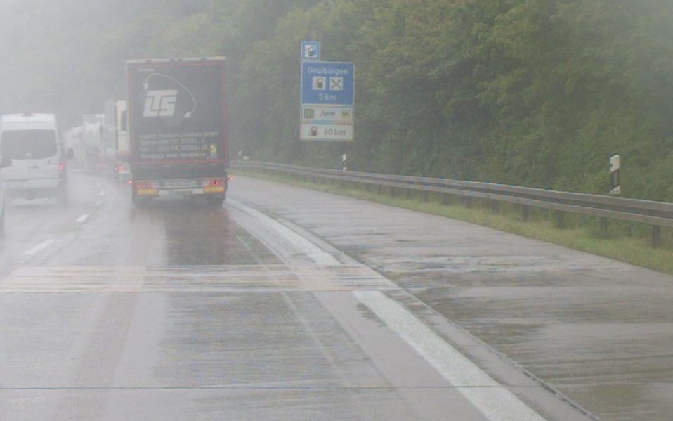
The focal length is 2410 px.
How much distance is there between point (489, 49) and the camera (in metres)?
76.7

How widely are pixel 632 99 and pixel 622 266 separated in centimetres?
2896

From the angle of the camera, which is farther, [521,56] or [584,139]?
[521,56]

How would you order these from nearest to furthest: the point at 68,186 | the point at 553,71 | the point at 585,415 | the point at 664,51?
the point at 585,415 → the point at 664,51 → the point at 68,186 → the point at 553,71

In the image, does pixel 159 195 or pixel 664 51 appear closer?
pixel 664 51

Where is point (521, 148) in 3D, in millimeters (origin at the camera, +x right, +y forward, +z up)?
(5668, 74153, 1896)

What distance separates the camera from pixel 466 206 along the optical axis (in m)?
52.4

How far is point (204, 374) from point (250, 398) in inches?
51.5

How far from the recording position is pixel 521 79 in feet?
236

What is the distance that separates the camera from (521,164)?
7441 cm

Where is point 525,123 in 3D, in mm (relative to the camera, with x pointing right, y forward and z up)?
(5809, 74082, 2644)

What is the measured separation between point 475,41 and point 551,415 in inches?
2566

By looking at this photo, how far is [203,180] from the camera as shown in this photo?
6244cm

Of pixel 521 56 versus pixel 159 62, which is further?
pixel 521 56

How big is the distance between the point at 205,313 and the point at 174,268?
1424 millimetres

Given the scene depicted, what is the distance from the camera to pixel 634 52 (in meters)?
55.5

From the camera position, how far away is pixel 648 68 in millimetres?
55581

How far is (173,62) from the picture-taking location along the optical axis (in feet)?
204

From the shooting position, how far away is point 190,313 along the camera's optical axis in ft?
204

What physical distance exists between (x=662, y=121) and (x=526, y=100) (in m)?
18.1

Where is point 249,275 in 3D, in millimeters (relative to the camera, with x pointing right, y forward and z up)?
(-2244, 62428, -1677)

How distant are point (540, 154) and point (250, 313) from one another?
12.6 m

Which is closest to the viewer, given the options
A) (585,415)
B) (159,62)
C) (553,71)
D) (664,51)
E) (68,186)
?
(585,415)
